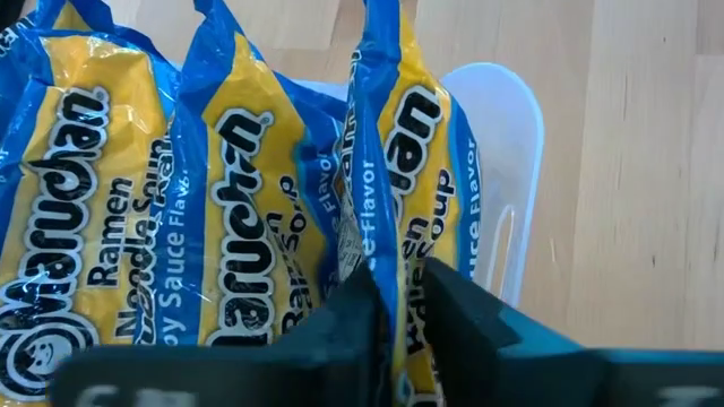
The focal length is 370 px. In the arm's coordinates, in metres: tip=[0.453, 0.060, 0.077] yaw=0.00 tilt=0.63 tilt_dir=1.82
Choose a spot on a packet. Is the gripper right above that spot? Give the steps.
Packet: at (408, 147)
Going straight down, the gripper lands at: (399, 271)
Offset right in the image ~ 0.006 m
Offset up in the image ~ 0.031 m
Image right, in the arm's axes = (cos(yaw), sin(yaw)) = (cos(0.00), sin(0.00)) = (1.000, 0.000)
Image up, in the arm's axes = (-sin(yaw), cos(yaw)) = (0.000, 1.000)
Move = offset right * image right + offset up * image up = 0.006 * (1.000, 0.000) + 0.031 * (0.000, 1.000) = (0.006, 0.031) m
New position = tip + move = (0.453, 0.060) + (0.006, 0.031) = (0.459, 0.091) m
Distance to move = sqrt(0.006**2 + 0.031**2) = 0.032 m
Lined up (within 0.02 m)? 0.032 >= 0.02, so no
